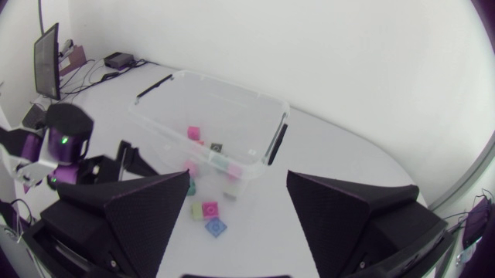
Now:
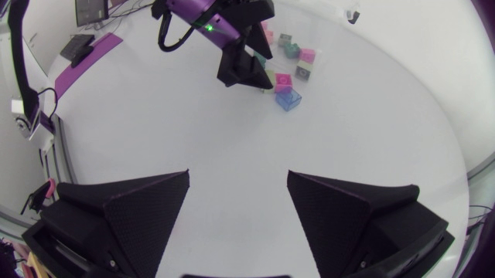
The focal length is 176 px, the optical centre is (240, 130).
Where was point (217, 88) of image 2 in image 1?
hidden
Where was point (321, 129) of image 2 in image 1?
[248, 248]
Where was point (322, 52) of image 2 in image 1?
[255, 155]
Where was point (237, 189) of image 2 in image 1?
out of view
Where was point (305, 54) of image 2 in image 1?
[232, 173]
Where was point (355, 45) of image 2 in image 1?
[293, 128]
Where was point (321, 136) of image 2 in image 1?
[247, 255]
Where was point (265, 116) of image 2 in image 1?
[198, 244]
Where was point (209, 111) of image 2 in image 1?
hidden
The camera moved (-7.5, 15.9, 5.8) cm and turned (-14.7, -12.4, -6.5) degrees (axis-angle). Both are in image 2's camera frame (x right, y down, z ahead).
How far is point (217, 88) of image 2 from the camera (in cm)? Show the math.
In image 1: hidden, so can't triangulate
Estimated depth ≈ 32.4 cm
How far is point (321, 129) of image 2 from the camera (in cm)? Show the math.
In image 1: (248, 248)
Lens distortion: too large to triangulate
Estimated depth ≈ 27.5 cm
